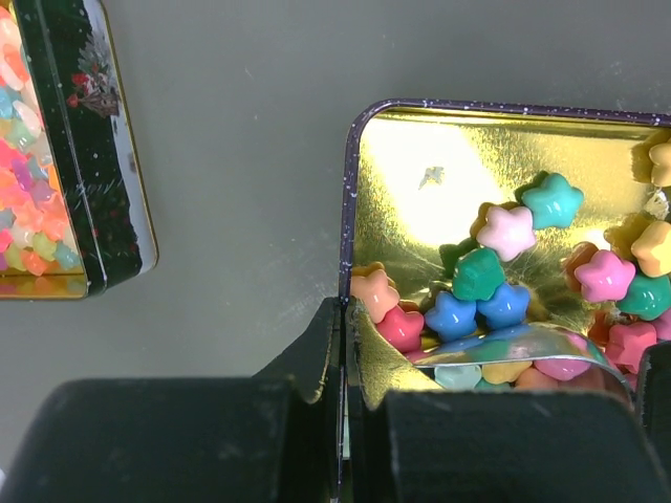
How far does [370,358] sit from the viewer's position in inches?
3.46

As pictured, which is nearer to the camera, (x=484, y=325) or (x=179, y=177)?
(x=484, y=325)

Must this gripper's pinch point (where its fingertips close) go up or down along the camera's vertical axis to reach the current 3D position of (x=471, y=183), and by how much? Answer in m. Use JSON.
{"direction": "up", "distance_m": 0.049}

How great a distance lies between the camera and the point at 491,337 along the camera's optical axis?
0.607ft

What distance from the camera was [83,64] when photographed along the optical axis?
0.22 meters

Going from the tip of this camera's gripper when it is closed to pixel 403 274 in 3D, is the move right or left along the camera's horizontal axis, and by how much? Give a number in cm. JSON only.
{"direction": "right", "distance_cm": 2.8}

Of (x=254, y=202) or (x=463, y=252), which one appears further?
(x=254, y=202)

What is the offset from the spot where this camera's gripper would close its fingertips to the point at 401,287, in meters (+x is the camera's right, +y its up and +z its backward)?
(0.027, 0.003, -0.040)

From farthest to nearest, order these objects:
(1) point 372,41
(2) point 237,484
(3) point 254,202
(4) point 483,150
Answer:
1. (3) point 254,202
2. (1) point 372,41
3. (4) point 483,150
4. (2) point 237,484

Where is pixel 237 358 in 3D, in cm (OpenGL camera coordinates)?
(-7.0, -7.3, -27.8)

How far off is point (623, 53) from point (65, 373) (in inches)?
16.61

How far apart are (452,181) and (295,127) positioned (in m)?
0.10

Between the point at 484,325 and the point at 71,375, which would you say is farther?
the point at 71,375

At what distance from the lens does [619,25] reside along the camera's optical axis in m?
0.18

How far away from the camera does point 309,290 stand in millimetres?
250

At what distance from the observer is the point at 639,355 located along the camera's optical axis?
6.99 inches

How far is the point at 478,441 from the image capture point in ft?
0.10

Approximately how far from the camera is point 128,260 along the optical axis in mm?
247

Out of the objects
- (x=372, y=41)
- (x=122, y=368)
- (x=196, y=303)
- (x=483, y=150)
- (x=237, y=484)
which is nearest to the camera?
(x=237, y=484)

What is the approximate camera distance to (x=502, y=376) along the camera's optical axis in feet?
0.61

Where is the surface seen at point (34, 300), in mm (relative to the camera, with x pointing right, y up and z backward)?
(-178, -28, -235)

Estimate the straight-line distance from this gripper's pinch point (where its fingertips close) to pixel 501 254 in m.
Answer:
0.08

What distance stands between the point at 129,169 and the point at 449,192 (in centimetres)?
19.2

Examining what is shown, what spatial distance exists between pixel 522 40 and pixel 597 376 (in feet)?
0.50

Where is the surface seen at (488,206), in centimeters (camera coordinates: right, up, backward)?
(6.4, 2.0, -17.8)

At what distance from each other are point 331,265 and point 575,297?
0.414 ft

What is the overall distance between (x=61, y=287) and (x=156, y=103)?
0.13 metres
